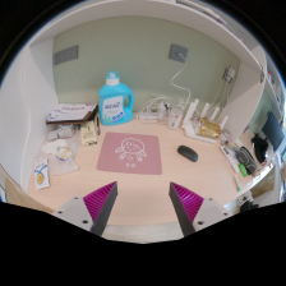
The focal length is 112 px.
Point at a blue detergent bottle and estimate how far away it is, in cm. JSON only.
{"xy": [115, 97], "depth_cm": 46.4}
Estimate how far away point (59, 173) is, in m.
0.349
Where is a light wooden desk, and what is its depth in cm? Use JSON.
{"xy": [147, 183], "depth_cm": 39.5}
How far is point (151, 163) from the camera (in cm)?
45.2
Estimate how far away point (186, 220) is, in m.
0.072
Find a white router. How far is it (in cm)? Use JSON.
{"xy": [193, 129], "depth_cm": 58.9}
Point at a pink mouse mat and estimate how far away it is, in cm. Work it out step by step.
Position in the image: (128, 152)
Endpoints: (101, 151), (159, 155)
Span in the image = sqrt((159 - 101)^2 + (155 - 151)^2) = 58 px
Actual span: about 25.6 cm
Distance = focal length * actual span / span in the image = 112 * 25.6 / 58 = 49.4 cm
